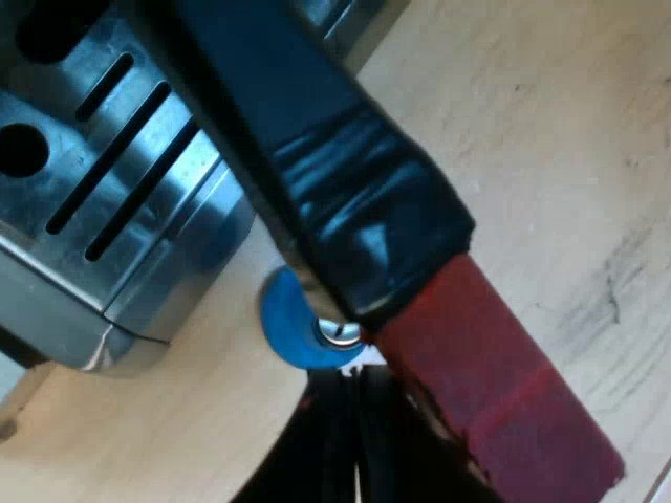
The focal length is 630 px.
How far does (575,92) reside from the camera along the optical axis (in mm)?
310

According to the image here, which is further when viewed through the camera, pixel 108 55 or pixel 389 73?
pixel 389 73

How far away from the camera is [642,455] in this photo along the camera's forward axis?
31.1cm

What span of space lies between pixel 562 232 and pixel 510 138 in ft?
0.168

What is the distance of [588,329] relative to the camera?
0.307 meters

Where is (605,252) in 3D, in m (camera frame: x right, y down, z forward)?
(0.127, -0.008, 0.310)

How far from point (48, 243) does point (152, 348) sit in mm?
55

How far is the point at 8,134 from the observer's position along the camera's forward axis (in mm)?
209

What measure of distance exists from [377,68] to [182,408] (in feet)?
0.568

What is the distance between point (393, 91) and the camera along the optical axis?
29.2cm

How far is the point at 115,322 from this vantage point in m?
0.213

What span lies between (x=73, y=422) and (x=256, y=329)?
8.2cm

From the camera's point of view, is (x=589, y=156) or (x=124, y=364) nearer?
(x=124, y=364)

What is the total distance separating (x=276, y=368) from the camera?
10.93 inches

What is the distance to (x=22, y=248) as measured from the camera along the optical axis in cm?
20.7

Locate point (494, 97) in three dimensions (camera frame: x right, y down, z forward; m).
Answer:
(0.071, -0.080, 0.302)

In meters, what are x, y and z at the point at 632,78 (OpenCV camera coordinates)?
(0.143, -0.094, 0.317)

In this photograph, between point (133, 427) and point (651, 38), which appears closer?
point (133, 427)

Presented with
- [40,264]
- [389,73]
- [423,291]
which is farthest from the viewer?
[389,73]

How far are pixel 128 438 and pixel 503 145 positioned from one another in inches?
8.36

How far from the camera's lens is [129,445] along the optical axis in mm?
265

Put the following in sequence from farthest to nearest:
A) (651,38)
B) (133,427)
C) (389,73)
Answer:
(651,38)
(389,73)
(133,427)

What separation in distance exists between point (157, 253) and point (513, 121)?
0.180 meters
